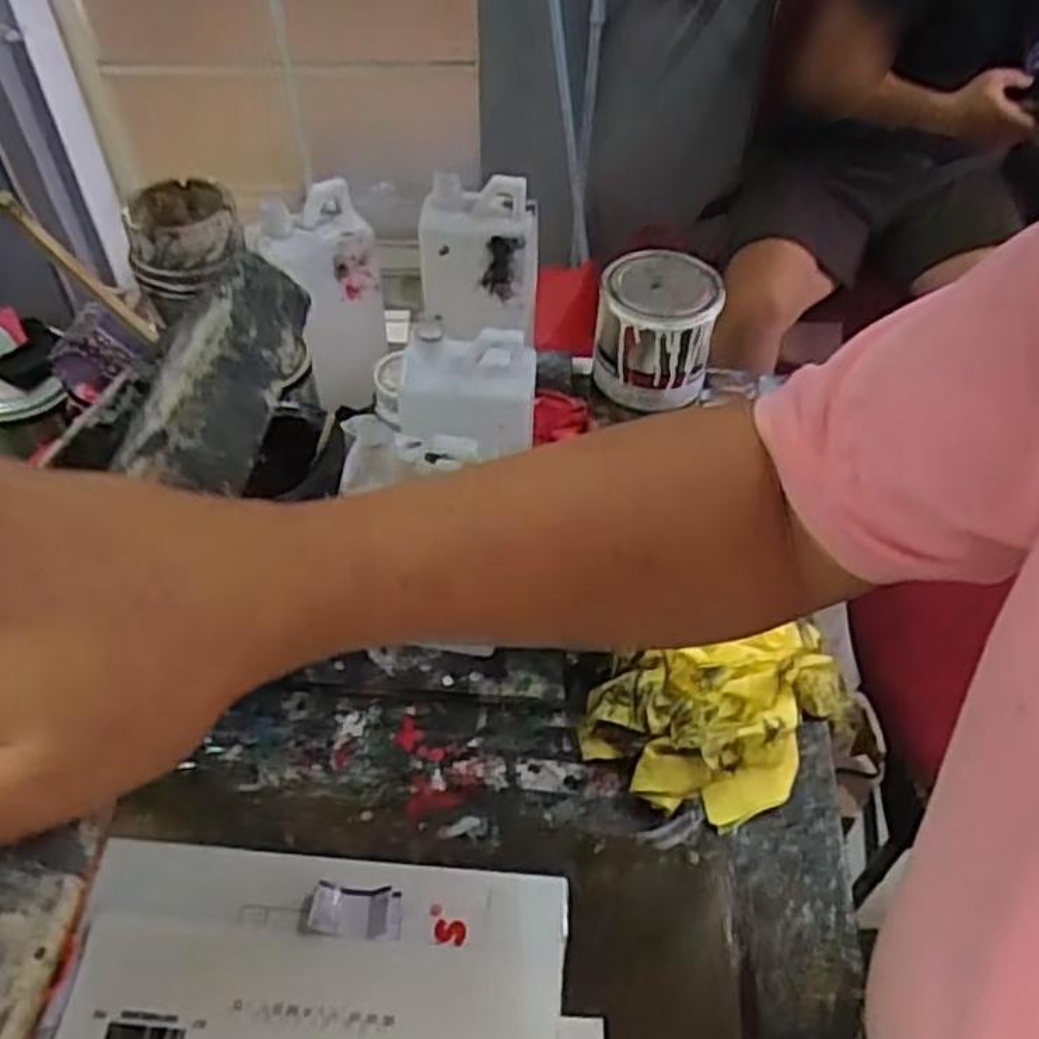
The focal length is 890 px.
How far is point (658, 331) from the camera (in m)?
0.772
